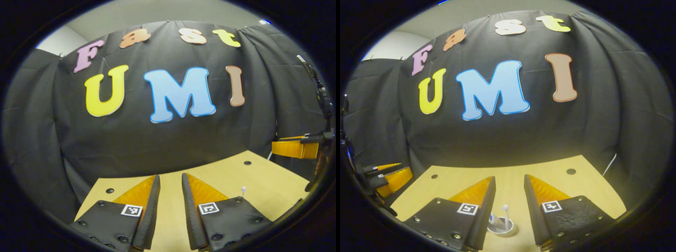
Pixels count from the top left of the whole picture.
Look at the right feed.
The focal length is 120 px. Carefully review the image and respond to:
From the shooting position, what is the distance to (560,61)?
0.441m

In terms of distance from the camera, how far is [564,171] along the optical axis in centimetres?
48.1

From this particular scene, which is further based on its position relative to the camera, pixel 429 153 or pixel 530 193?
pixel 429 153

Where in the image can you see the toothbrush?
(505,209)

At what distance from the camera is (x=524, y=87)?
49.5 cm

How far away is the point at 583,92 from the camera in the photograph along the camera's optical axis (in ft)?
1.557

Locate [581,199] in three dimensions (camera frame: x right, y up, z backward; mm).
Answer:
(61, -66, -61)

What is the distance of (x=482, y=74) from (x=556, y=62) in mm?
367

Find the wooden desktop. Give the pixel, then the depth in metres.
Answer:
(548, 175), 0.488 metres

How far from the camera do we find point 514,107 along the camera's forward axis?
1.731 feet

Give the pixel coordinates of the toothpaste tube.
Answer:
(494, 219)

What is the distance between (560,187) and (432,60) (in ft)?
3.884

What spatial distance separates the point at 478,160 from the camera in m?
0.679

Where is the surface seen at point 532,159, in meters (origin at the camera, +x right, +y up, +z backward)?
(0.140, -0.214, -0.628)

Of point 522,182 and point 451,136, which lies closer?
point 522,182

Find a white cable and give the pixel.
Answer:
(610,164)

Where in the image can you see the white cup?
(506, 229)

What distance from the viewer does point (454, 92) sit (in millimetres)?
568

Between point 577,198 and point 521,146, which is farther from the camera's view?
point 521,146

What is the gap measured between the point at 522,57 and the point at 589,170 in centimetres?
69.1

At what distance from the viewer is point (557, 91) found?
486mm

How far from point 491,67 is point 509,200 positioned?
68.3 cm
